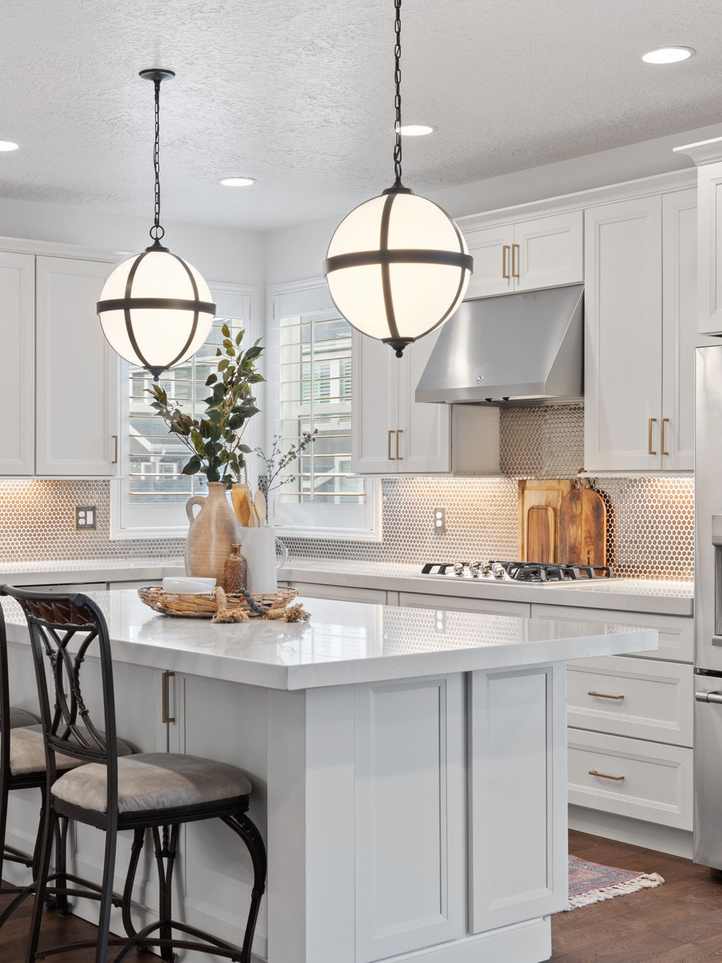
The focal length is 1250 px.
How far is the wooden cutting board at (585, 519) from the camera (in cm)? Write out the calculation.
Opposite edges: (575, 482), (575, 564)
True size: about 34.5 cm
Size in the image = 564 - 482 = 82 px
Depth = focal length * true size / size in the image = 1250 * 34.5 / 82 = 525.9 cm
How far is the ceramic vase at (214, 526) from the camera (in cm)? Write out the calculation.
Opposite edges: (219, 481), (218, 583)
True size: about 30.0 cm
Size in the image = sqrt((219 - 218)^2 + (583 - 481)^2) = 102 px
Depth = focal length * true size / size in the image = 1250 * 30.0 / 102 = 367.6 cm
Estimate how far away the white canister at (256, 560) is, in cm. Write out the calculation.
Opposite edges: (255, 526), (262, 593)
True size: about 19.6 cm
Size in the image = sqrt((262 - 255)^2 + (593 - 526)^2) = 67 px
Depth = focal length * true size / size in the image = 1250 * 19.6 / 67 = 365.7 cm
